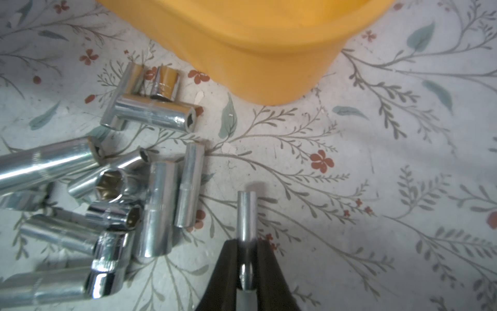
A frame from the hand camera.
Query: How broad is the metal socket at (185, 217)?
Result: About 0.5 inches across.
